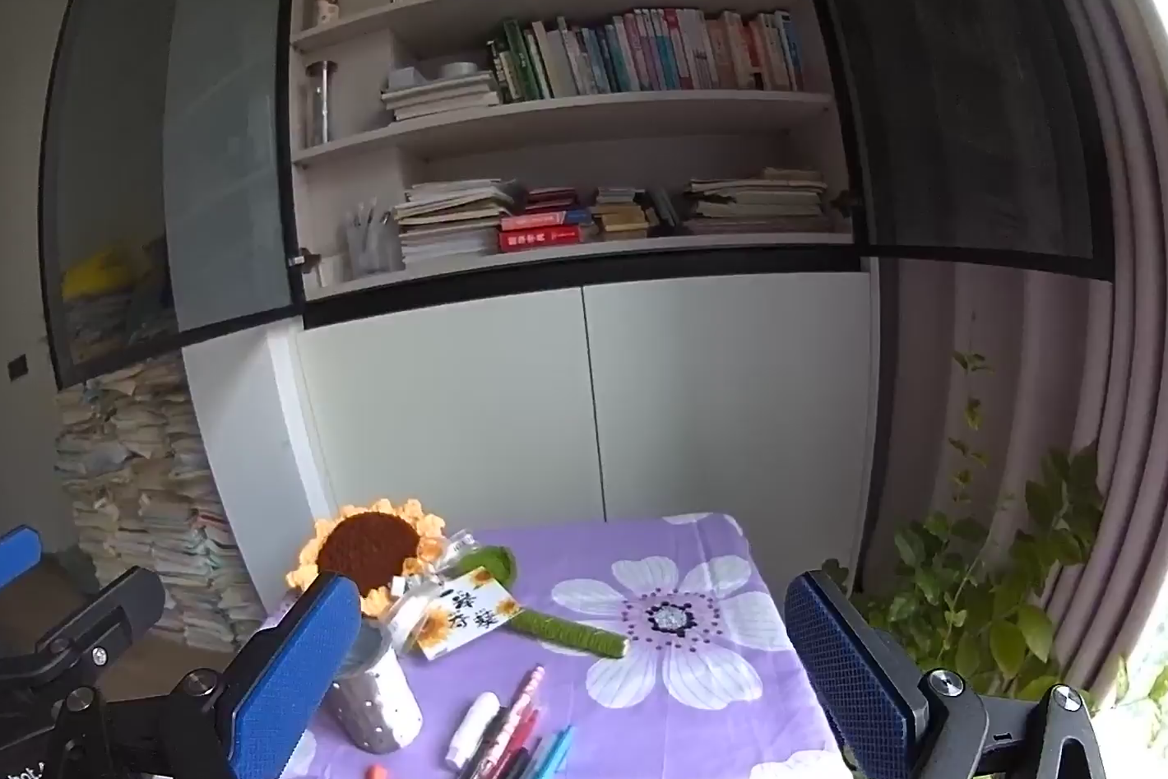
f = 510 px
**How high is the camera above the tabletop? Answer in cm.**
34.6 centimeters

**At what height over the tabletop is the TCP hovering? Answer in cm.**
27.1 centimeters

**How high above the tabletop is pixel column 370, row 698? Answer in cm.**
6.8 centimeters

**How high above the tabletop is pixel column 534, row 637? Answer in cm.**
0.0 centimeters

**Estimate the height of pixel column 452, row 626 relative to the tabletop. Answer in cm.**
2.6 centimeters

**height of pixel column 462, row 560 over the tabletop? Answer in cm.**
3.9 centimeters

